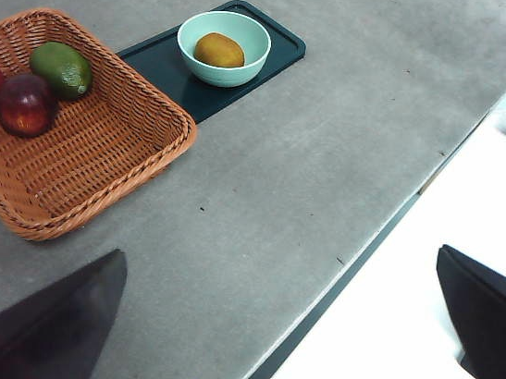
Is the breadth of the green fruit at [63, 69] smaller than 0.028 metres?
nope
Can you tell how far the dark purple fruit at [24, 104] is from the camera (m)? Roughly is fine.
~0.43 metres
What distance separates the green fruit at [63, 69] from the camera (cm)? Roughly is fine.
~47 centimetres
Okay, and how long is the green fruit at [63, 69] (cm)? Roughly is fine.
~7 centimetres
